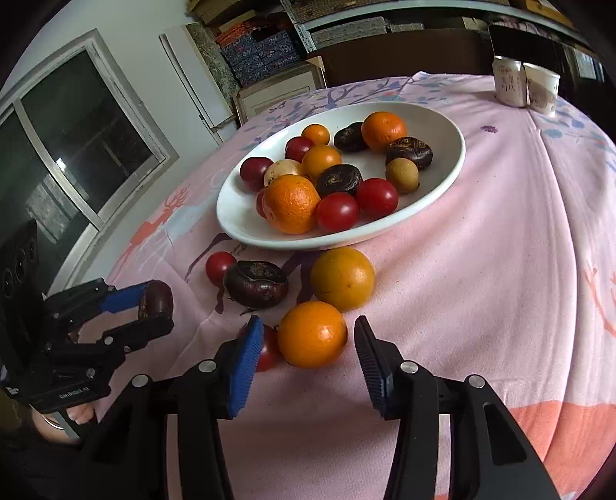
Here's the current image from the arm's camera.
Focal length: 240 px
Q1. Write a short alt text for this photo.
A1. Robot grippers reach toward colorful round fruits in and around a white bowl on a pink tablecloth.

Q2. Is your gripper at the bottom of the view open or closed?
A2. It's open.

Q3. What is the distance between the camera and point 486,215? Tell me briefly.
A3. The depth is 0.140 m.

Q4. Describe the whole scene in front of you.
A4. A white bowl of orange, red and dark round fruits sits on a table covered with a pink patterned cloth, and a few more pieces lie on the cloth in front of it. Your gripper's jaws reach in from the bottom, and another black gripper on the left holds a dark item. Two cup-like containers stand at the back right, with a window on the left and shelves in the background.

Q5. How far off is point 487,326 from point 162,182? Tell me briefly.
A5. About 1.429 m, straight-line.

